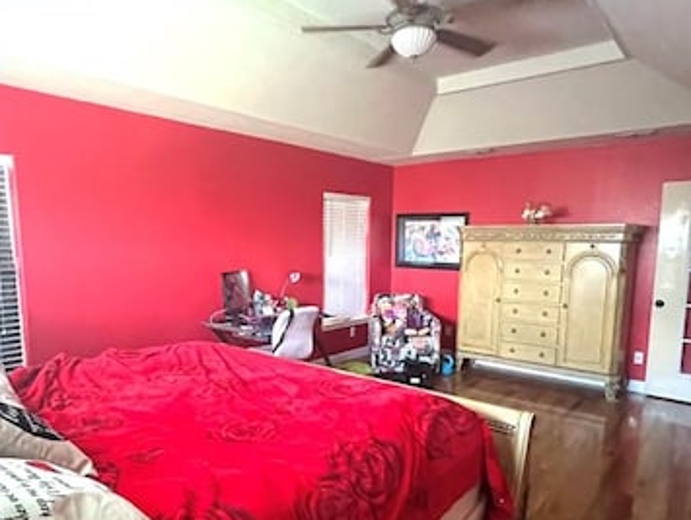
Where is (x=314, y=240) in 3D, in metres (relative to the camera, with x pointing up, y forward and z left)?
(0.16, 4.97, 0.32)

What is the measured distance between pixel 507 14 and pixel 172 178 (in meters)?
2.41

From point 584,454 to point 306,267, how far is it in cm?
276

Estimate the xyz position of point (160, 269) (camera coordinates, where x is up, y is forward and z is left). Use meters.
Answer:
(-0.09, 3.68, 1.36)

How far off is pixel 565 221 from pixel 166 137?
363 cm

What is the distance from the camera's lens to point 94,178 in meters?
3.29

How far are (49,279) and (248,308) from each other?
1557 millimetres

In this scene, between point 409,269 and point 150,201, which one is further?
point 409,269

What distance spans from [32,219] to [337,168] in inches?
114

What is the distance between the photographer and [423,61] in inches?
159

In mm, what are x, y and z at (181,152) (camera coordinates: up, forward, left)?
(766, 3797, 1213)

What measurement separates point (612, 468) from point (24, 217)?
12.6 ft

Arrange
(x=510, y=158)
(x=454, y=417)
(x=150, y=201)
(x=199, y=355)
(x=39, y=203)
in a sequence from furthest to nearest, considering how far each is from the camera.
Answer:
(x=510, y=158)
(x=150, y=201)
(x=39, y=203)
(x=199, y=355)
(x=454, y=417)

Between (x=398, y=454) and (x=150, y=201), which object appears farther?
(x=150, y=201)

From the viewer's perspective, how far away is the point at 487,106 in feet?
14.8

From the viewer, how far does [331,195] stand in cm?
518

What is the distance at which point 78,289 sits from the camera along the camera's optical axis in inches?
127

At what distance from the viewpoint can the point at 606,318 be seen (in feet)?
14.5

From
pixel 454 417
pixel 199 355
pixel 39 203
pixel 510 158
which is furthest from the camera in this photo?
pixel 510 158

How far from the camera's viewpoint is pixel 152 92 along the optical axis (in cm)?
310

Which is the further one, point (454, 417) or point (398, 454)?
point (454, 417)

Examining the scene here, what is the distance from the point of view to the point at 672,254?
14.6 feet

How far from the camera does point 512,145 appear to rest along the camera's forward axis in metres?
4.76
